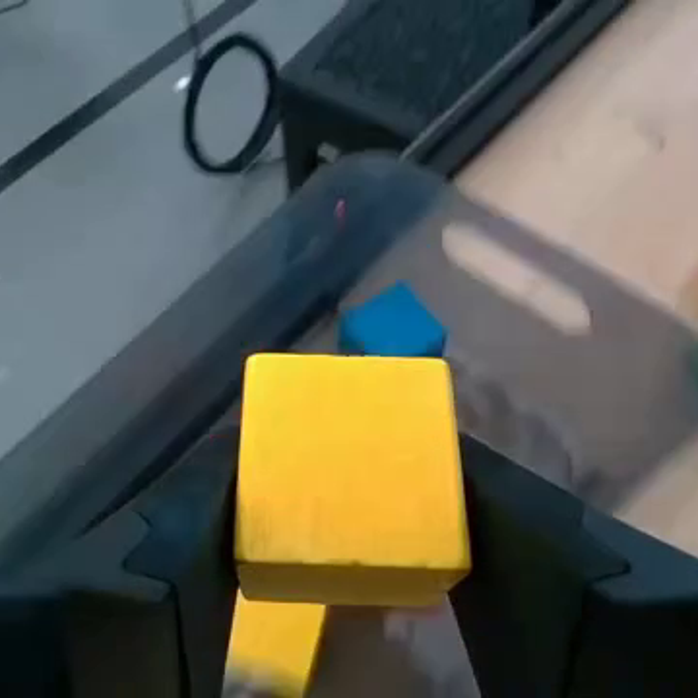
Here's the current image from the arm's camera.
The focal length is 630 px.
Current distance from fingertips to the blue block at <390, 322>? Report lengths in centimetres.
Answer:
13.6
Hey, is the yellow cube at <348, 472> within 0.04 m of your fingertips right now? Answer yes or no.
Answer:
yes
